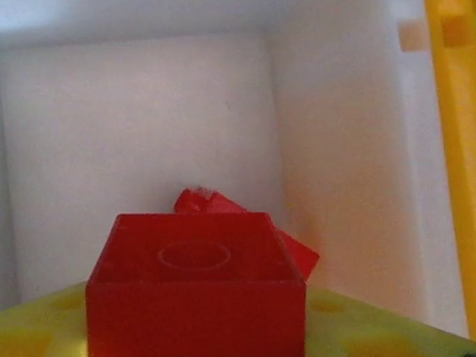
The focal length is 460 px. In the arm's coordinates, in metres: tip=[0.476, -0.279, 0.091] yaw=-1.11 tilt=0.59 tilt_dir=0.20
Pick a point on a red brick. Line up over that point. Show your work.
Red brick: pixel (194, 313)
Going straight down, the gripper lands at: (197, 304)
Error right in the picture ≈ -0.004 m
Error up in the picture ≈ 0.004 m
Picture right, in the arm's axes = (cos(yaw), sin(yaw)) = (cos(-1.11), sin(-1.11)) = (0.445, -0.896)
Picture up, in the arm's axes = (-sin(yaw), cos(yaw)) = (0.896, 0.445)
Move = error right * picture right + error up * picture up = -0.004 * (0.445, -0.896) + 0.004 * (0.896, 0.445) = (0.002, 0.005) m
Target = tip + move = (0.476, -0.279) + (0.002, 0.005) = (0.478, -0.274) m
Length of the move = sqrt(0.002^2 + 0.005^2) = 0.005 m
Lined up already (within 0.02 m)? 0.005 < 0.02, so yes
